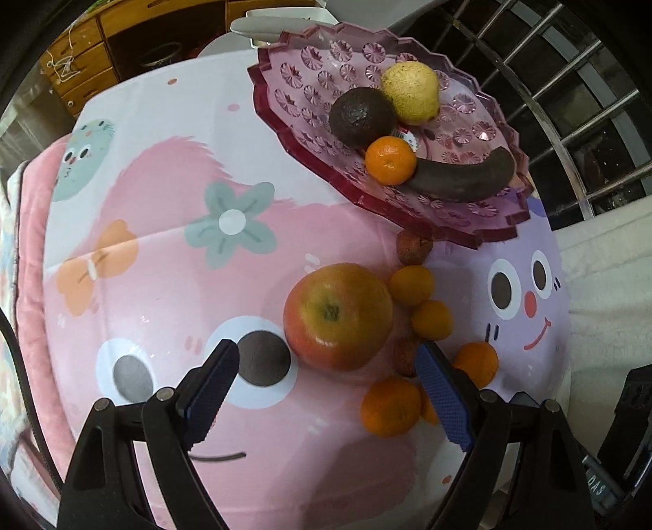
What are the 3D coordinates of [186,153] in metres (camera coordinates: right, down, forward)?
(-0.124, -0.111, 0.181)

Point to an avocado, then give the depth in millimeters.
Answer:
[361, 116], 166 millimeters

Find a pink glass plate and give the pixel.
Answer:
(468,228)

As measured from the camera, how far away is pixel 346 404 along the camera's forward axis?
0.569 ft

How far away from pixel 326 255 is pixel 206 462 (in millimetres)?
195

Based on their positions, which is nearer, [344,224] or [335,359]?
[335,359]

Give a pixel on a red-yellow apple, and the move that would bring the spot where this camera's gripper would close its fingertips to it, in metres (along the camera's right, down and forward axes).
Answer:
(338,316), offset (0.007, -0.014, 0.002)

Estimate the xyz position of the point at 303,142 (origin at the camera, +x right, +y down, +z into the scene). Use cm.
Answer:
(-1.2, -7.6, 12.8)

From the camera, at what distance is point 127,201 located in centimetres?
16.3

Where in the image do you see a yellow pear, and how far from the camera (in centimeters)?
(412, 94), 17.7 centimeters

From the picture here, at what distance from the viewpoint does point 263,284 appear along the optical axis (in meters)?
0.177

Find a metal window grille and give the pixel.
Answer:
[571,102]

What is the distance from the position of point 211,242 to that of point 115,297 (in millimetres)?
96

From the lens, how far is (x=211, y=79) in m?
0.200

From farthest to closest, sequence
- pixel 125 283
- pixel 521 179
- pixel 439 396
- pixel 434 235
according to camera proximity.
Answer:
pixel 521 179
pixel 125 283
pixel 434 235
pixel 439 396

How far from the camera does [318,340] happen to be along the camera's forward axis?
132 millimetres

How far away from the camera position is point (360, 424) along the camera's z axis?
172 millimetres

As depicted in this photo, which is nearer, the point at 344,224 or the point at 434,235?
the point at 434,235

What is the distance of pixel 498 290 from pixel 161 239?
32.1 centimetres

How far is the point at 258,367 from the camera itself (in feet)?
0.545

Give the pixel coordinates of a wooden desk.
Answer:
[102, 49]

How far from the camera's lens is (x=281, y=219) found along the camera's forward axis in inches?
7.41

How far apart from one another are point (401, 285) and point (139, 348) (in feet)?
0.676
